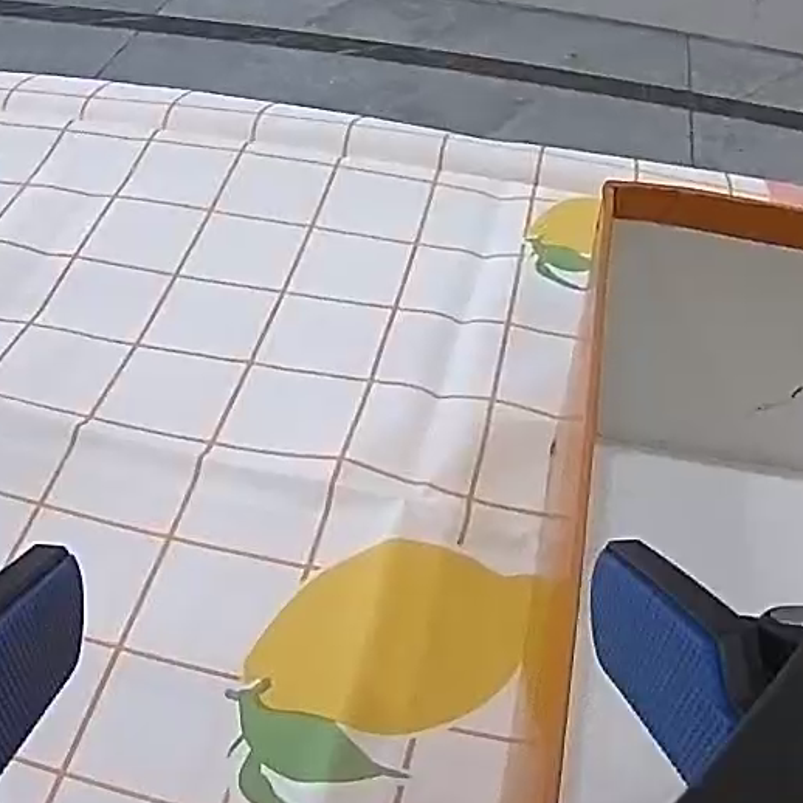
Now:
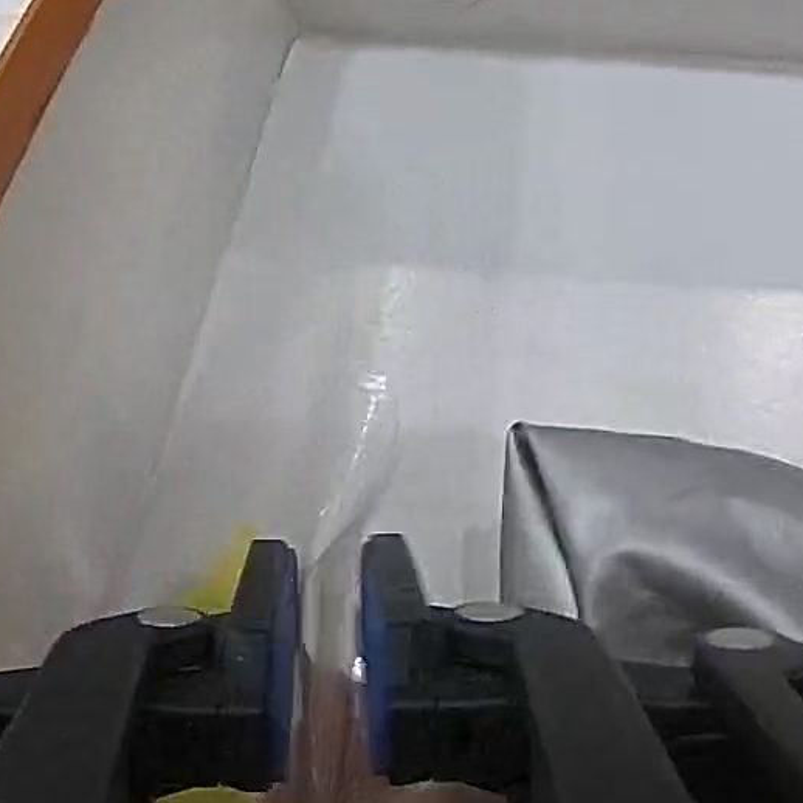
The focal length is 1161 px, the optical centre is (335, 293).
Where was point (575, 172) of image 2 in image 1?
[786, 570]
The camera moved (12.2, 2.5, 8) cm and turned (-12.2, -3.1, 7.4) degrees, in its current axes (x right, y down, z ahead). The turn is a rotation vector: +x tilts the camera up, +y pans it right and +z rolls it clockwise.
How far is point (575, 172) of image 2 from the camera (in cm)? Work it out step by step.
In image 1: (786, 570)
Lens distortion: too large to triangulate
Estimated depth ≈ 29.9 cm
